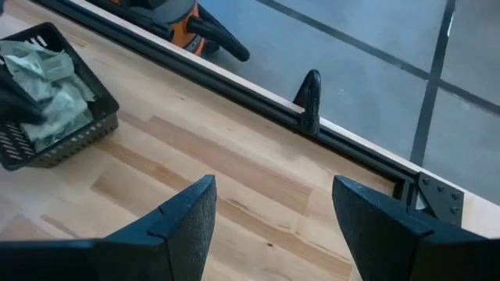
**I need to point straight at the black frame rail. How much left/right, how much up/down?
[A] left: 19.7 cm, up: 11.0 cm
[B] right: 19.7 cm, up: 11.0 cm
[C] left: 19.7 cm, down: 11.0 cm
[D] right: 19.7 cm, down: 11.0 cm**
D

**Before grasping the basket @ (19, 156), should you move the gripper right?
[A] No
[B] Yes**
A

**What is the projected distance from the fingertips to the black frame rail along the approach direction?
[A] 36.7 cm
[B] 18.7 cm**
B

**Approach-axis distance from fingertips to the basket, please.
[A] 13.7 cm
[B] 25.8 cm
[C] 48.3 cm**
A

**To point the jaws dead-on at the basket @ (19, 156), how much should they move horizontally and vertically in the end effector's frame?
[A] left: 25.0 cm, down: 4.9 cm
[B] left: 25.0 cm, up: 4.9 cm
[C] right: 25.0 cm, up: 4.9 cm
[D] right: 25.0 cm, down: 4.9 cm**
A

